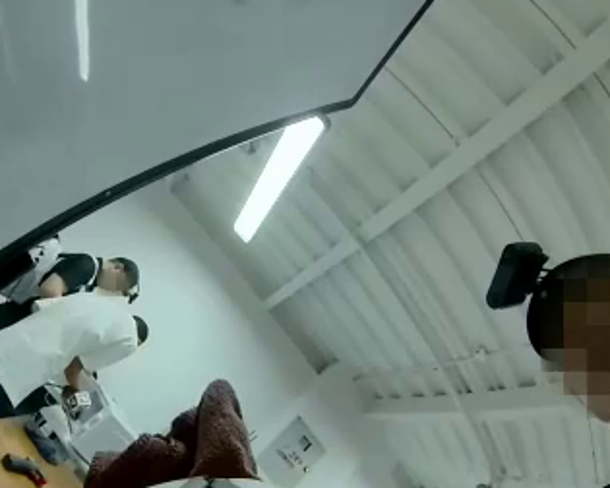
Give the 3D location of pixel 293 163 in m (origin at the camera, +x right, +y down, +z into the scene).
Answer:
(-0.056, -0.455, 1.730)

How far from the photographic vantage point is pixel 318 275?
241.4 centimetres

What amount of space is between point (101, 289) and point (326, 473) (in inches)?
99.59

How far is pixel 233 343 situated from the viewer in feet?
8.401

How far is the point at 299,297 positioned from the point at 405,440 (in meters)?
1.941

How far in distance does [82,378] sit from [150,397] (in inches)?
52.80

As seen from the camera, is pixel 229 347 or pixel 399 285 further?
pixel 229 347

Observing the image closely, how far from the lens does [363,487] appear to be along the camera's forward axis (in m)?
2.422

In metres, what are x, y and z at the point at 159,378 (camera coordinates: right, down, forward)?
(-1.179, 1.094, 2.038)

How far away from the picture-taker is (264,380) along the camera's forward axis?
2.536 m

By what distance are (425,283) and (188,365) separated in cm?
197.0

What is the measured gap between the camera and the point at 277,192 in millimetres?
1899

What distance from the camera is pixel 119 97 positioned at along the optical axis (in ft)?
0.647

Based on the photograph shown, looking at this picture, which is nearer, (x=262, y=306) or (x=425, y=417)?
(x=425, y=417)

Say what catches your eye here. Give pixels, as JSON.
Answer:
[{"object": "cloth", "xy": [181, 444]}]

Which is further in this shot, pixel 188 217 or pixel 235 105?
pixel 188 217

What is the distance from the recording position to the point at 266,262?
299.8cm

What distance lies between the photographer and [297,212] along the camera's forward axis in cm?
245.4
